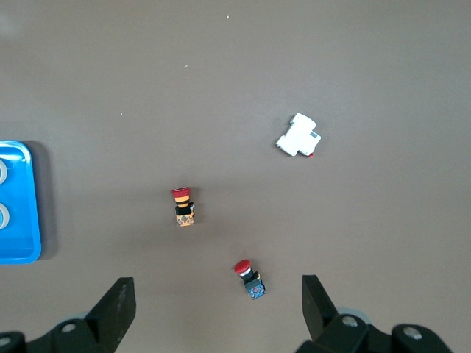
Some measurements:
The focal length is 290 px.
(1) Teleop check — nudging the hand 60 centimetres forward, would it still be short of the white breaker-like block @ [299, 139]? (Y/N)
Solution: N
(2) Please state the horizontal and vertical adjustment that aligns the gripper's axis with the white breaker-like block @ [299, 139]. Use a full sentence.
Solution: The alignment correction needed for the white breaker-like block @ [299, 139] in the tool frame is 13.7 centimetres to the right and 8.8 centimetres up.
